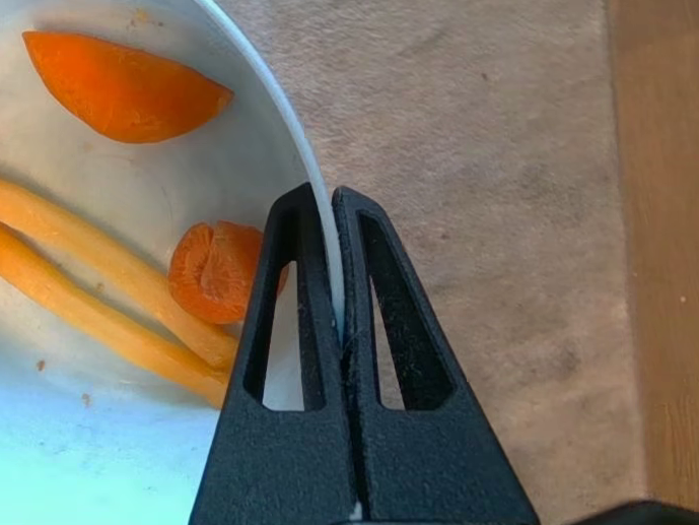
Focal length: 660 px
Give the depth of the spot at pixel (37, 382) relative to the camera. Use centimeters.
15.5
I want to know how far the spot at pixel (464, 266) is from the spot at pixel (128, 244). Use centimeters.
69.4
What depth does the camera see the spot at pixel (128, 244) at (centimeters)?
15.4
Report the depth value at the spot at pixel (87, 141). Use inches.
5.8
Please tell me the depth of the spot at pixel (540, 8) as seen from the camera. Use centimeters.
74.3
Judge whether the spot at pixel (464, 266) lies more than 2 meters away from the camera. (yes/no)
no
